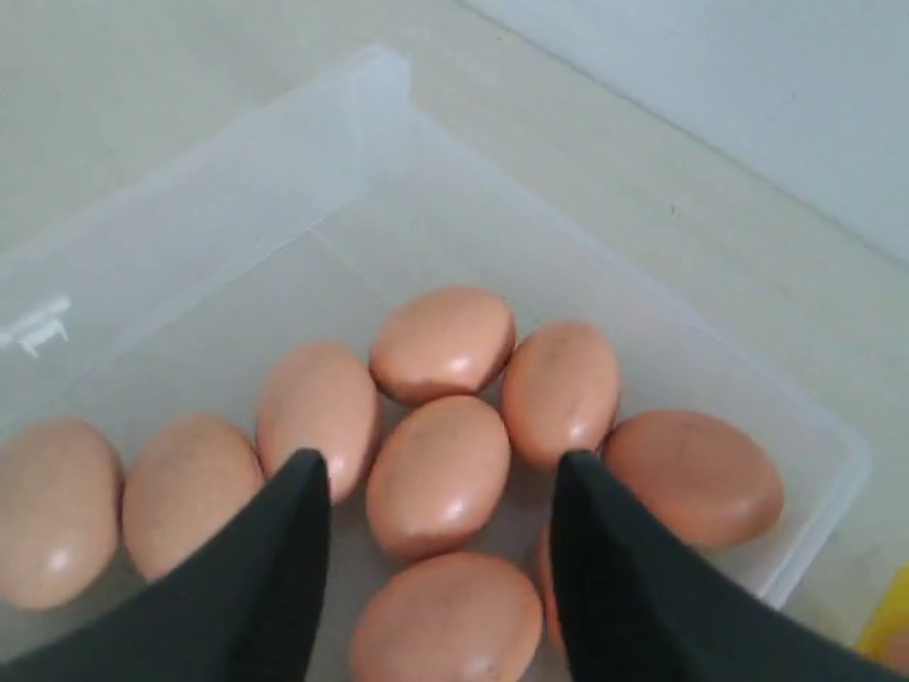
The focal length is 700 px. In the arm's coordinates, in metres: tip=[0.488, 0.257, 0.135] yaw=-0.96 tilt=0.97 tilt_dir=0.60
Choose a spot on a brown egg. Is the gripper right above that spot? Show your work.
Brown egg: pixel (459, 617)
Where the gripper would land: (434, 620)
Offset right in the image ≈ 0.008 m
Offset up in the image ≈ 0.001 m
Image right, in the arm's axes = (cos(yaw), sin(yaw)) = (cos(-0.96), sin(-0.96)) = (0.574, -0.819)
Image up, in the arm's axes = (-sin(yaw), cos(yaw)) = (0.819, 0.574)
Move = offset right · image right + offset up · image up = 0.008 · (0.574, -0.819) + 0.001 · (0.819, 0.574) = (0.005, -0.006) m
New position = tip + move = (0.488, 0.257) + (0.005, -0.006) = (0.493, 0.251) m
Length of the move = √(0.005² + (-0.006)²) = 0.008 m
Lined up (within 0.02 m)? 0.008 < 0.02, so yes
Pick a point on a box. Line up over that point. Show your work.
Box: pixel (333, 206)
Where the gripper would land: (434, 620)
Offset right in the image ≈ -0.051 m
Offset up in the image ≈ 0.188 m
Image right, in the arm's axes = (cos(yaw), sin(yaw)) = (cos(-0.96), sin(-0.96)) = (0.574, -0.819)
Image up, in the arm's axes = (-sin(yaw), cos(yaw)) = (0.819, 0.574)
Move = offset right · image right + offset up · image up = -0.051 · (0.574, -0.819) + 0.188 · (0.819, 0.574) = (0.125, 0.150) m
New position = tip + move = (0.488, 0.257) + (0.125, 0.150) = (0.613, 0.407) m
Length of the move = √(0.125² + 0.150²) = 0.195 m
Lined up before moving (within 0.02 m)? 0.195 ≥ 0.02, so no
